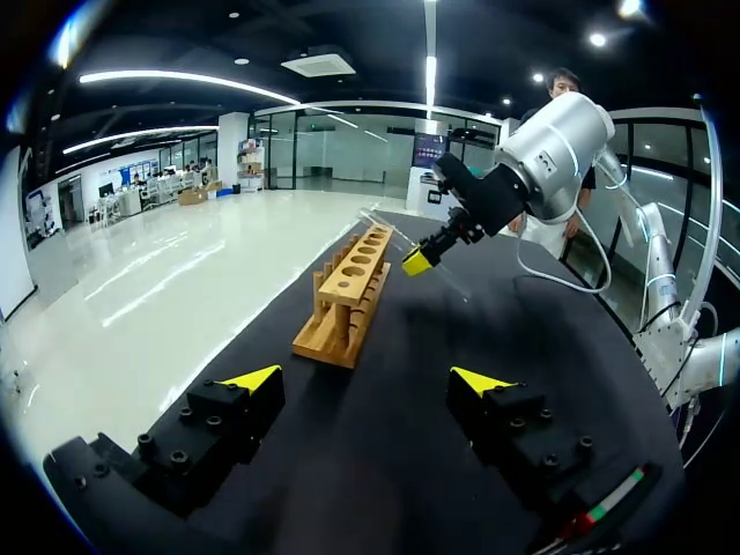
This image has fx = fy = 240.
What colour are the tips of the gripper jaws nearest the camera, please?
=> Yellow.
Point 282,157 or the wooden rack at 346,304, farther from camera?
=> Point 282,157
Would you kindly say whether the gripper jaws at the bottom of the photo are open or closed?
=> They are open.
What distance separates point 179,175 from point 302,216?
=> Approximately 4.25 m
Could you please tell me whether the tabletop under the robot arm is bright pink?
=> No, the tabletop is black.
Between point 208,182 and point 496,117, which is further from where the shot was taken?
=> Point 208,182
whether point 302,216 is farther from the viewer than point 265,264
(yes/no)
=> Yes
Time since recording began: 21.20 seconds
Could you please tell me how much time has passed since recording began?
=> 21.20 seconds have passed since recording began.
